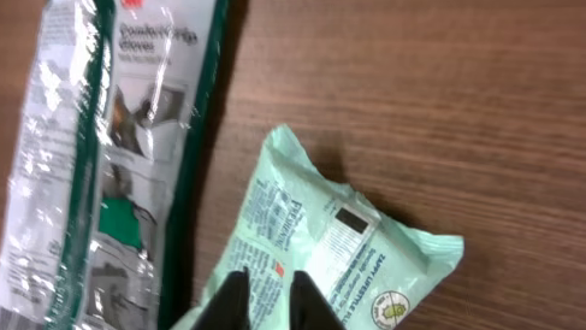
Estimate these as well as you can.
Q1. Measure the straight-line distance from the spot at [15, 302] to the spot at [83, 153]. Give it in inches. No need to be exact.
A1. About 4 inches, straight-line.

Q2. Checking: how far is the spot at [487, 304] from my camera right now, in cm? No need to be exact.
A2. Roughly 15 centimetres from the viewpoint.

